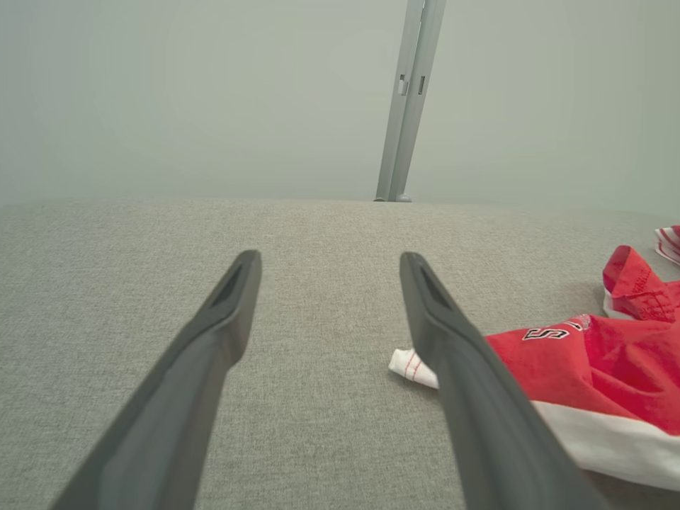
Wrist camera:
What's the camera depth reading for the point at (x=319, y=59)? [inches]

24.8 in

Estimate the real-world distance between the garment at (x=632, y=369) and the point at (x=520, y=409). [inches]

6.9 in

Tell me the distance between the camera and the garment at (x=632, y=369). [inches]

7.3 in

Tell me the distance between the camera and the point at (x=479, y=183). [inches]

33.1 in

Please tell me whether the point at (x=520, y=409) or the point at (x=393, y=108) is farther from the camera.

the point at (x=393, y=108)

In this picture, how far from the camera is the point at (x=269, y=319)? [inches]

10.0 in

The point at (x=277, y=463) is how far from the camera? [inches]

7.0 in

